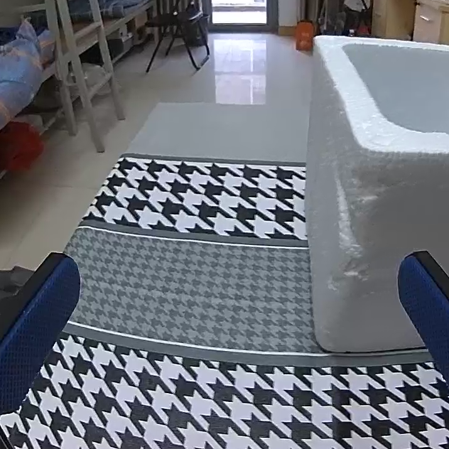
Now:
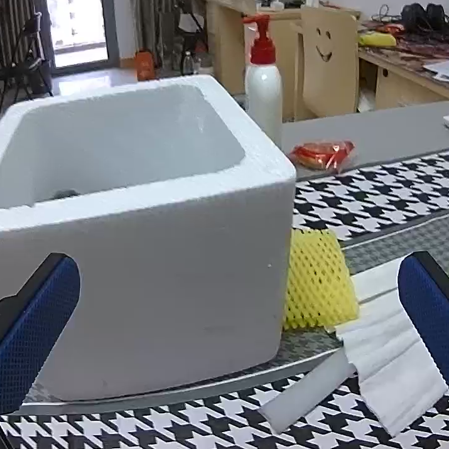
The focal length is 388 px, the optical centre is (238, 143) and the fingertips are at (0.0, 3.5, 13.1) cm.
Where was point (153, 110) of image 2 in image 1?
[446, 73]
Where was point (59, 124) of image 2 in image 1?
[382, 63]
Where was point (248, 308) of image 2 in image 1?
out of view
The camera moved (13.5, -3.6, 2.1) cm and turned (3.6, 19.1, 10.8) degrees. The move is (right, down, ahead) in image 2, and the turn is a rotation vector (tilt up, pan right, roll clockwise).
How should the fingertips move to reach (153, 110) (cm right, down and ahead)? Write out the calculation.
In image 1: (446, 73)
Lens distortion: too large to triangulate
Depth ≈ 31.2 cm
Right of the camera ≈ -7.0 cm
Down from the camera ≈ -2.7 cm
Offset = (right, down, depth) - fingertips = (-7.0, -2.7, 31.2) - (0.0, 3.5, 13.1) = (-7.0, -6.2, 18.1) cm
Between the fingers? no
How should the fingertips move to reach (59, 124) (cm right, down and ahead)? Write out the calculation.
In image 1: (382, 63)
Lens distortion: too large to triangulate
Depth ≈ 28.9 cm
Right of the camera ≈ -14.4 cm
Down from the camera ≈ -1.5 cm
Offset = (right, down, depth) - fingertips = (-14.4, -1.5, 28.9) - (0.0, 3.5, 13.1) = (-14.4, -5.0, 15.8) cm
Between the fingers? no
